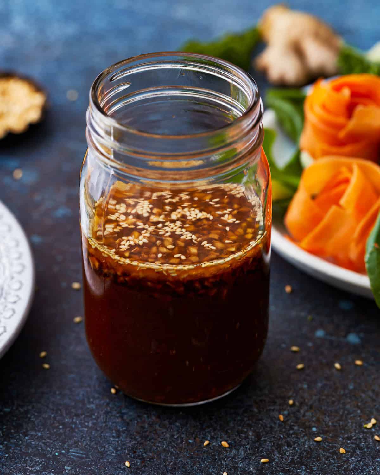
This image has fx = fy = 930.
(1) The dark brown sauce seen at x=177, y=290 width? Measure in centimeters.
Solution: 7.5 cm
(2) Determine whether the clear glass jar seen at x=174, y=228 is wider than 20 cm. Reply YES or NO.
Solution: NO
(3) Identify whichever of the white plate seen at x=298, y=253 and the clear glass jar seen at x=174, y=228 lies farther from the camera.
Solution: the white plate
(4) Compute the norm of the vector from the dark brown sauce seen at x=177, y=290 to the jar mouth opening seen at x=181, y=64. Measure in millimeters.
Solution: 95 mm
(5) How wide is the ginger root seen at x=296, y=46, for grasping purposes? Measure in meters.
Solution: 0.051 m
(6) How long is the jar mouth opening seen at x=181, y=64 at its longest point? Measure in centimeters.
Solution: 6.8 cm
